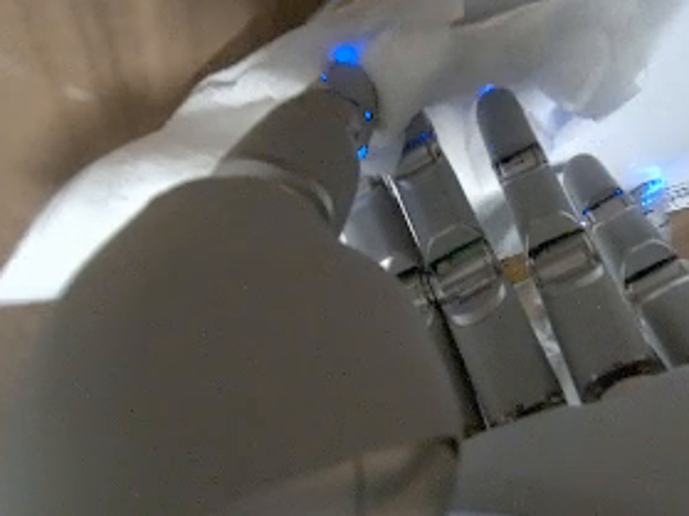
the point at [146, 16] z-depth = 4.6 in
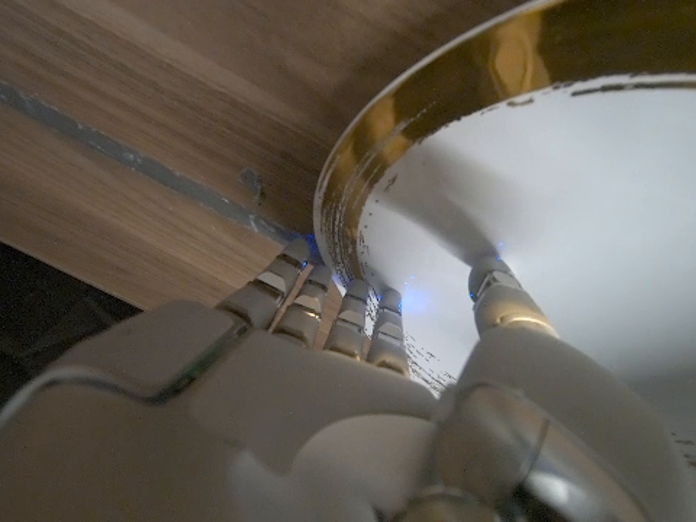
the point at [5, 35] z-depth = 6.0 in
